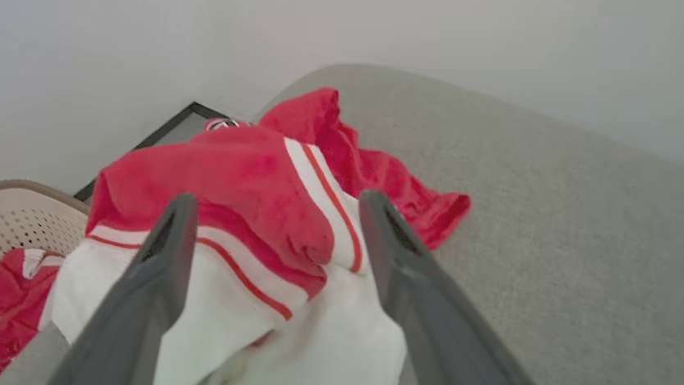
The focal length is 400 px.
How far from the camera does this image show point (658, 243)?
28.8 centimetres

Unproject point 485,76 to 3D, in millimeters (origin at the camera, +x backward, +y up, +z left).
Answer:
(-509, 141, -173)

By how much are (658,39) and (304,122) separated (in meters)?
0.378

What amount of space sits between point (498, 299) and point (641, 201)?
15.2 cm

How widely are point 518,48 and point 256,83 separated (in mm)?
396

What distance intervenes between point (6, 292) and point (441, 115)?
1.833ft

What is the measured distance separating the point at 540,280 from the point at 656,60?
12.79 inches

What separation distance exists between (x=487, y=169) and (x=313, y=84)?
17.7cm

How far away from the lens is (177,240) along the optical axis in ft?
0.267

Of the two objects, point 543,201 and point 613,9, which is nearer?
point 543,201

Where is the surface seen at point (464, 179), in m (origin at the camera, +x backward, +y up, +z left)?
(-0.306, 0.010, -0.085)

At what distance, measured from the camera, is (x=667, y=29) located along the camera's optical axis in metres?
0.409

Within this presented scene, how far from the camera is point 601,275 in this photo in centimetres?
26.4

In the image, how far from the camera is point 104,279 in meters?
0.196

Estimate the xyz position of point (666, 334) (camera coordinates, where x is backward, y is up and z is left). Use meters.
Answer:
(-0.243, -0.075, -0.171)

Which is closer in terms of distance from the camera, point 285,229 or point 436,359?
point 436,359

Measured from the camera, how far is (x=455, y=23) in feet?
1.559

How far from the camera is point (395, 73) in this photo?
1.331ft

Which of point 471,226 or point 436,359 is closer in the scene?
point 436,359

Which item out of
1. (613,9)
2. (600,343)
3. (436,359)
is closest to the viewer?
(436,359)

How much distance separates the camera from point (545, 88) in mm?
492

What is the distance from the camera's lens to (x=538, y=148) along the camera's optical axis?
0.342 m

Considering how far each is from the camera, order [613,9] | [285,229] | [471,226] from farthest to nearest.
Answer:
[613,9] > [471,226] > [285,229]
